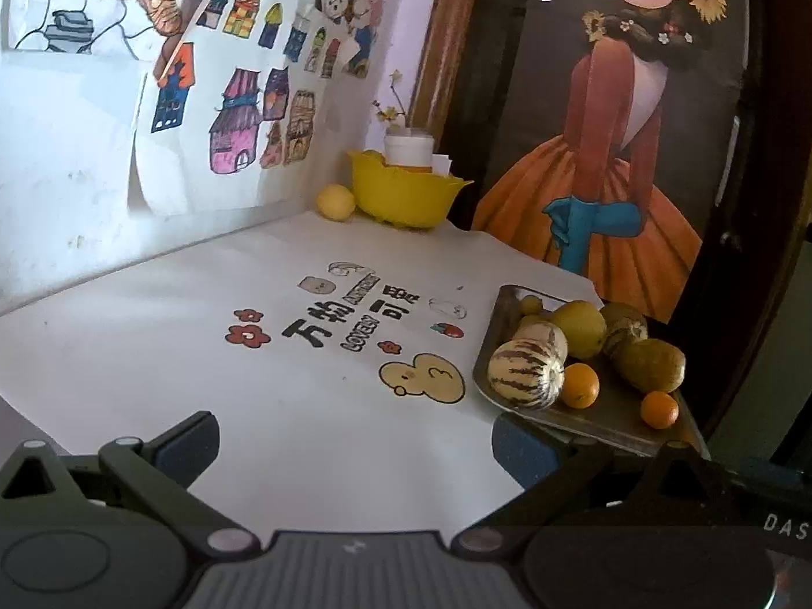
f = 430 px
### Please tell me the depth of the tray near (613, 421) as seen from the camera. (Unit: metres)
Approx. 0.29 metres

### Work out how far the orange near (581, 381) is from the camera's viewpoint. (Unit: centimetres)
Approx. 28 centimetres

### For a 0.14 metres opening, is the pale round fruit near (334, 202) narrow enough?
Yes

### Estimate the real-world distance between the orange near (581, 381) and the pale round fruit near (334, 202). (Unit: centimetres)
Approx. 45 centimetres

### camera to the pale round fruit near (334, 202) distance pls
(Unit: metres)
Approx. 0.62 metres

